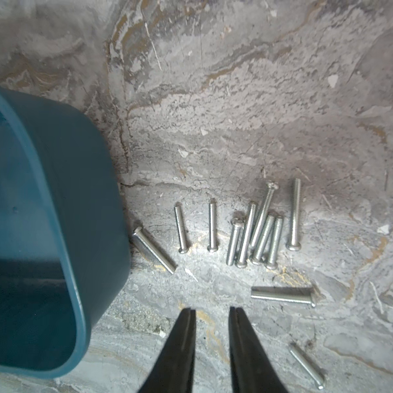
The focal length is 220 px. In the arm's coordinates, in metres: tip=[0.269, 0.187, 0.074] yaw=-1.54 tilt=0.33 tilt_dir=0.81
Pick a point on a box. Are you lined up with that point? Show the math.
Box: at (76, 191)
Going straight down, the gripper lands at: (237, 249)
Gap right in the picture ~ -0.082 m
Gap up in the picture ~ 0.045 m
Picture right, in the arm's axes = (cos(yaw), sin(yaw)) = (cos(-1.54), sin(-1.54)) = (0.031, -1.000)
Picture up, in the arm's axes = (-sin(yaw), cos(yaw)) = (1.000, 0.031)
Move = gap right * picture right + gap up * picture up = -0.082 * (0.031, -1.000) + 0.045 * (1.000, 0.031) = (0.042, 0.083) m
Target = tip + move = (0.269, 0.187) + (0.042, 0.083) = (0.311, 0.270) m
Distance to move = sqrt(0.042**2 + 0.083**2) = 0.093 m
Lined up (within 0.02 m)? 0.093 >= 0.02, so no
